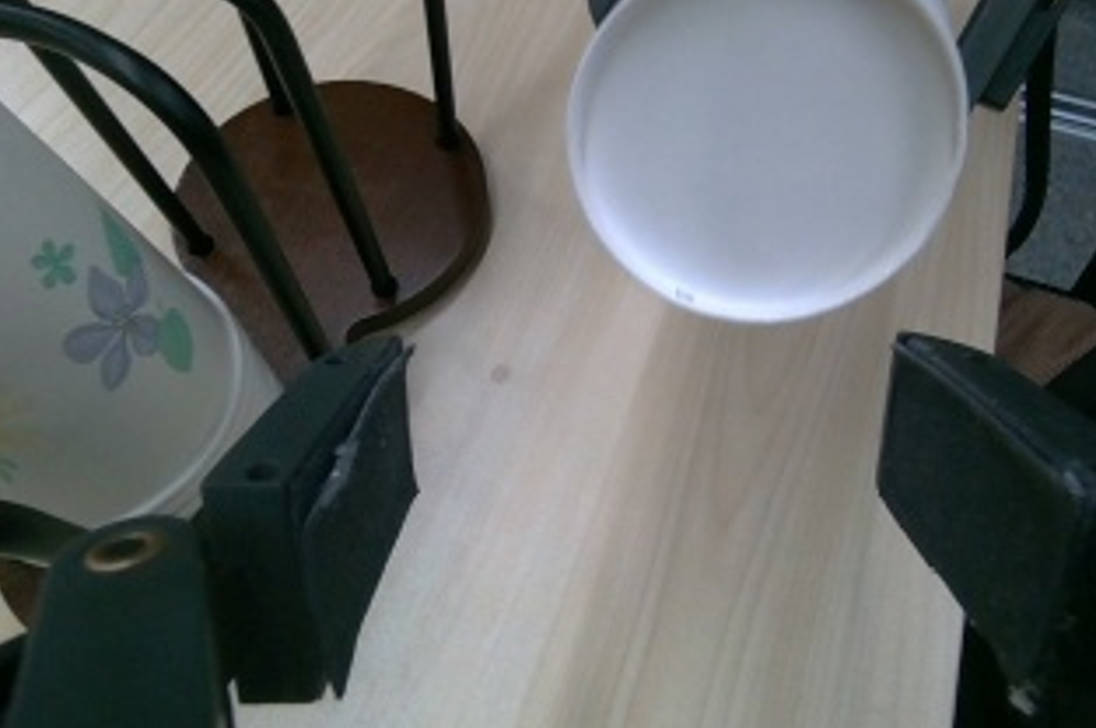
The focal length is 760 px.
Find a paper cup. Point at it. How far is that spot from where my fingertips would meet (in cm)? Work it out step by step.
Where the fingertips would meet: pixel (643, 379), depth ≈ 11.2 cm
Paper cup: pixel (768, 103), depth ≈ 10.3 cm
Ahead = object depth − fingertip depth = 10.3 − 11.2 = -0.9 cm
Right of the fingertips ≈ 1.6 cm
Down from the fingertips ≈ -3.8 cm
Total distance = √(ahead² + right² + down²) = √((-0.9)² + 1.6² + (-3.8)²) = 4.2 cm
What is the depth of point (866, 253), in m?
0.11
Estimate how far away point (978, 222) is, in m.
0.28
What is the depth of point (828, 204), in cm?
10.8
